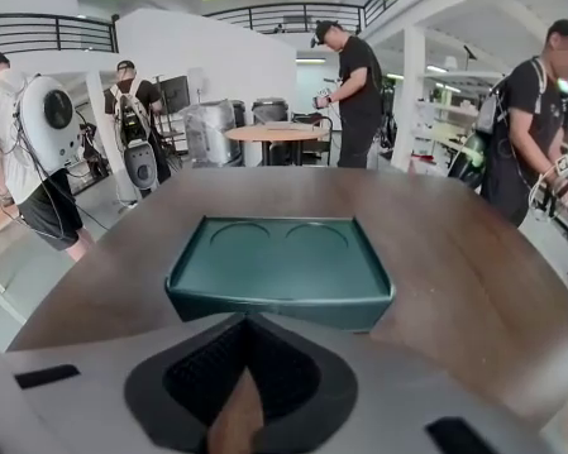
Give me the depth of the spot at (299, 170).
1: 1.31 metres
2: 0.35 metres
3: 0.68 metres
4: 2.53 metres
3
Nearer to camera: the spot at (144, 60), or the spot at (111, 200)?
1: the spot at (111, 200)
2: the spot at (144, 60)
1
Report the depth value at the spot at (246, 111).
1: 11.44 metres
2: 1.72 metres
3: 6.09 metres
4: 3.24 metres
4
Depth comparison between the spot at (106, 301) and the spot at (242, 82): which is farther?
1: the spot at (106, 301)
2: the spot at (242, 82)
2
